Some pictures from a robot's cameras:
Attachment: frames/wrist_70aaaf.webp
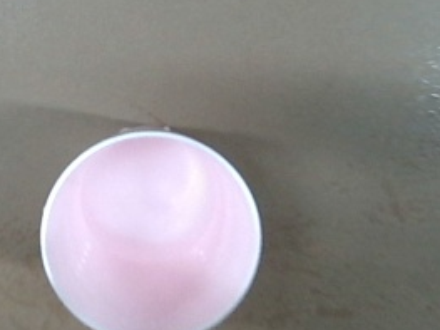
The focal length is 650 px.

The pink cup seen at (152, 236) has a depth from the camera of 30.7cm.
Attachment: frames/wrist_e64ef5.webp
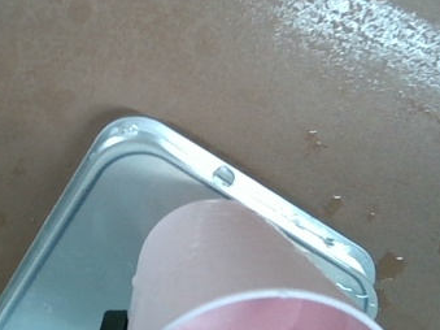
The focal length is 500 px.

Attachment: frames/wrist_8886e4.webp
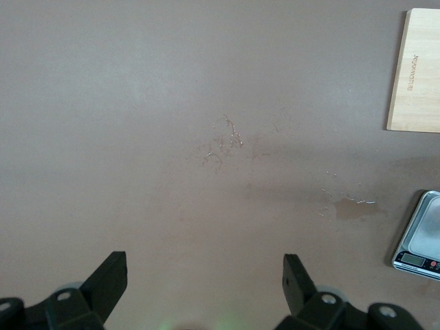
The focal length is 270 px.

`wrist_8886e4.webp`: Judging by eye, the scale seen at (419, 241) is 59.9cm from the camera.
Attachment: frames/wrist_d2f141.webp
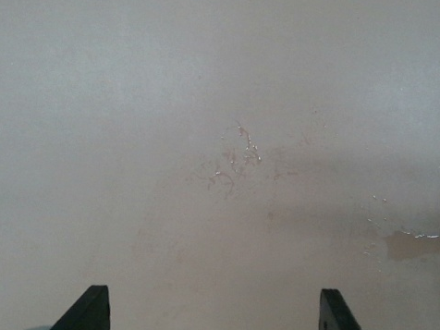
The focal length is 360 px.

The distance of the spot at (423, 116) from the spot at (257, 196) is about 30.5cm.
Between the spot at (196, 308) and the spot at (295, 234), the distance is 22.2cm.
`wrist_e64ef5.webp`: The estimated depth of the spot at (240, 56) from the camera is 22.7cm.
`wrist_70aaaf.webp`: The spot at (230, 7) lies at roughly 29.1cm from the camera.
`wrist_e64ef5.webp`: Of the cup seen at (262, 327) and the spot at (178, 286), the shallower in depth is the spot at (178, 286).
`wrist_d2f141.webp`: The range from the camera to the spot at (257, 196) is 60.3cm.
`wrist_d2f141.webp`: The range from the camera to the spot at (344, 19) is 55.7cm.
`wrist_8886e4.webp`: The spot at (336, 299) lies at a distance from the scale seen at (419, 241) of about 65.0cm.
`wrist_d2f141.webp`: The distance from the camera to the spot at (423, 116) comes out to 57.3cm.
